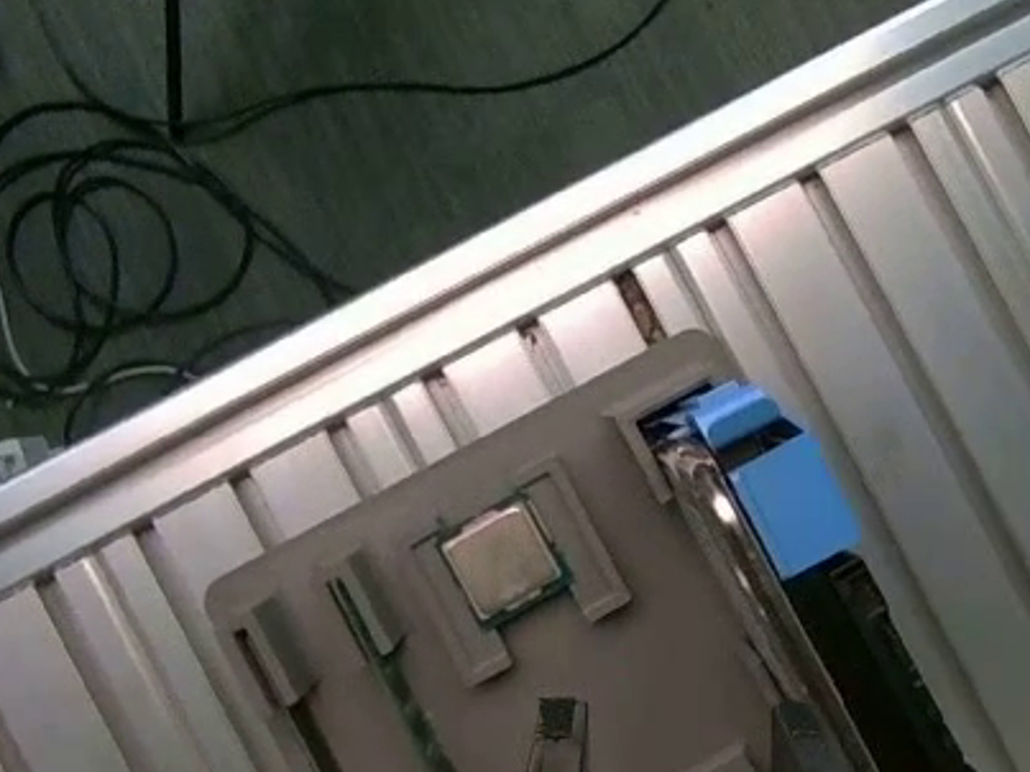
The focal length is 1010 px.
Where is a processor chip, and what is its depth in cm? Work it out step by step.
Location: (499, 558)
Edge pixels: (478, 516), (526, 603)
Span in the image = sqrt((526 - 478)^2 + (603 - 516)^2) = 99 px
True span ≈ 3.5 cm
Distance = focal length * true span / span in the image = 1010 * 3.5 / 99 = 35.7 cm
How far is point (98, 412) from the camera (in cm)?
119.0
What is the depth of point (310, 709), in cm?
35.8
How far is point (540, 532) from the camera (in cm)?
35.4
